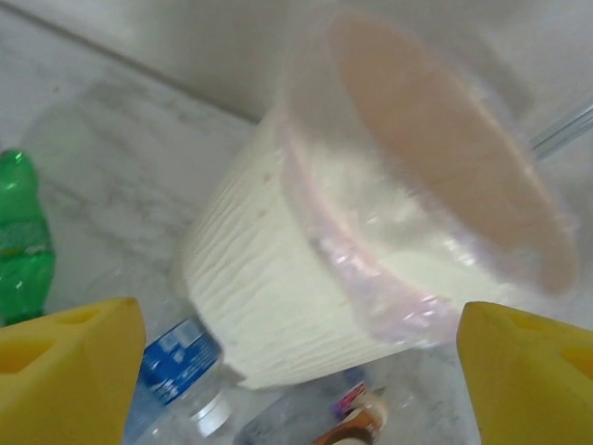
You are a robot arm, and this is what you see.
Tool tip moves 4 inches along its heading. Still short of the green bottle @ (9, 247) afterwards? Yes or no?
yes
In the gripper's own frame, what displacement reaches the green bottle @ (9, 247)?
22.1 centimeters left, 11.1 centimeters down and 17.1 centimeters forward.
